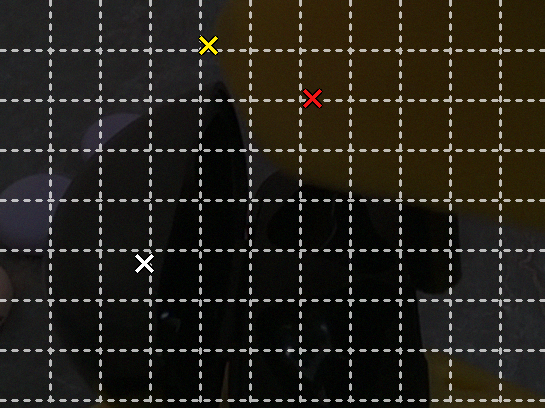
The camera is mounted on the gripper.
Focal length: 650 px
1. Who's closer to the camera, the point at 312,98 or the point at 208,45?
The point at 312,98.
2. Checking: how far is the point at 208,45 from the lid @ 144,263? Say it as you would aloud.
Four hundred fifty-five millimetres.
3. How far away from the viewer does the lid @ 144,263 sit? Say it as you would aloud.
Fifty-eight millimetres.
